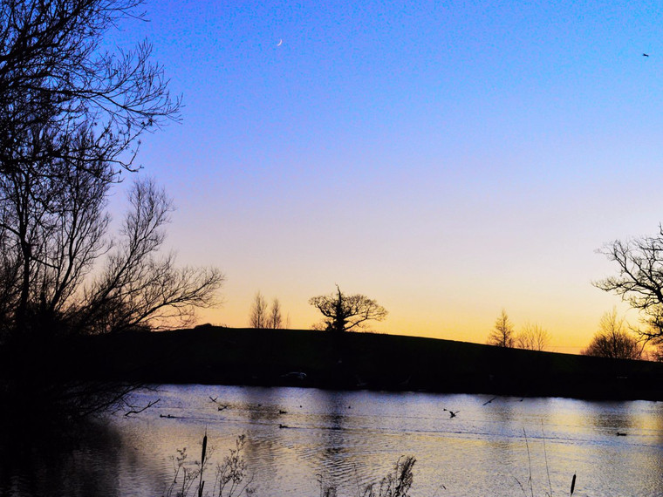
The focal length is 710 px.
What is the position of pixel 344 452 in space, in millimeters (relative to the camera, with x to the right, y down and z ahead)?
(442, 7025, 24616)

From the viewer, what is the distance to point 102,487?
16722mm

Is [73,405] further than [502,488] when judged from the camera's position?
Yes

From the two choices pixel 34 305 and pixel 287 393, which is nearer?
pixel 34 305

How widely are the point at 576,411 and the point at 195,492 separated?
37.3 metres

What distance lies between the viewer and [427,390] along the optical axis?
6393 cm

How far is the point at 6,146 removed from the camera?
1075 centimetres

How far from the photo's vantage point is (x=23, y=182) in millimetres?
11958

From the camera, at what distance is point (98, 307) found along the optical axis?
23.3 metres

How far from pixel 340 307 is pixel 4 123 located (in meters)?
69.3

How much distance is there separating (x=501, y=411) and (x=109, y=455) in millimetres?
29499

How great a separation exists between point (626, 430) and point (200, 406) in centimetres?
2271

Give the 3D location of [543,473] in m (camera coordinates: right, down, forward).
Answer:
(6.76, 7.14, 22.62)

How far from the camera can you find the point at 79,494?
1583 centimetres

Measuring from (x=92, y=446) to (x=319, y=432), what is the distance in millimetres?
10503

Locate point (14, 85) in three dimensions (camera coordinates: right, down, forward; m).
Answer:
(-4.87, -2.51, 11.05)

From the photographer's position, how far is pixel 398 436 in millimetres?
30786

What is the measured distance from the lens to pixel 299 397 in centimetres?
5189

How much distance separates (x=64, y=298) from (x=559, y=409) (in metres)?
36.4

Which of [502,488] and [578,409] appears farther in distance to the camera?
[578,409]

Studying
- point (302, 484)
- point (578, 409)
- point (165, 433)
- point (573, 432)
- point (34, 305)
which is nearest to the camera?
point (302, 484)

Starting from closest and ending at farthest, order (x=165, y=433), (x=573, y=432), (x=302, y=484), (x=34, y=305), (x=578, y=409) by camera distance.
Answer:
(x=302, y=484)
(x=34, y=305)
(x=165, y=433)
(x=573, y=432)
(x=578, y=409)

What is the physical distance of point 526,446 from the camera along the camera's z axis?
2895 cm
